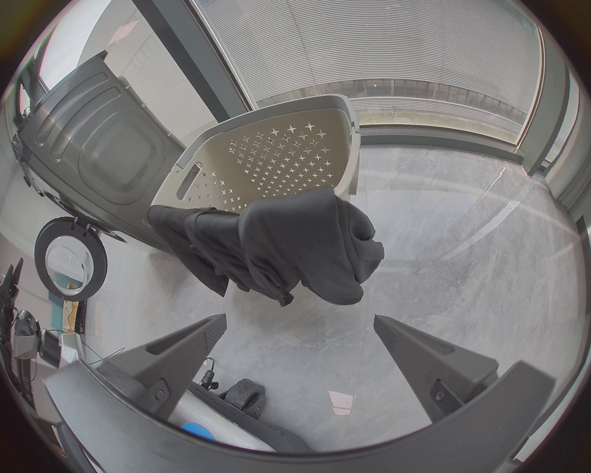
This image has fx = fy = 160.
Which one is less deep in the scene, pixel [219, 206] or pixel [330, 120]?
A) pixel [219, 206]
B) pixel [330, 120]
B) pixel [330, 120]
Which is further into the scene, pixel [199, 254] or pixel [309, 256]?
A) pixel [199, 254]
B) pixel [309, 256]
A) pixel [199, 254]
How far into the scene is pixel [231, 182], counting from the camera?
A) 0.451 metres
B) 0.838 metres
A) 0.451 metres
